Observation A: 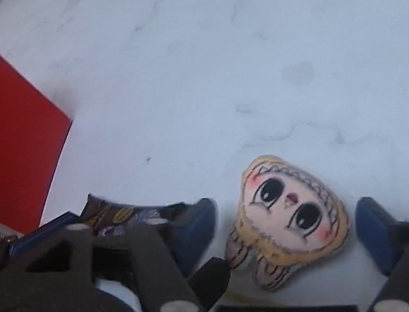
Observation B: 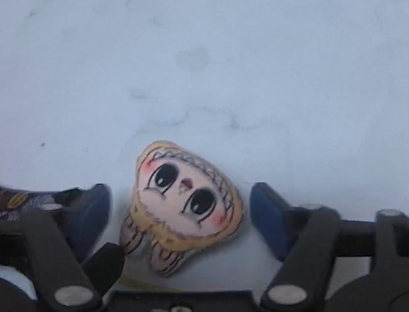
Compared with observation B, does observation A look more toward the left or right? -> left
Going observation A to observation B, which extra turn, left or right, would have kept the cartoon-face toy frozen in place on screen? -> left
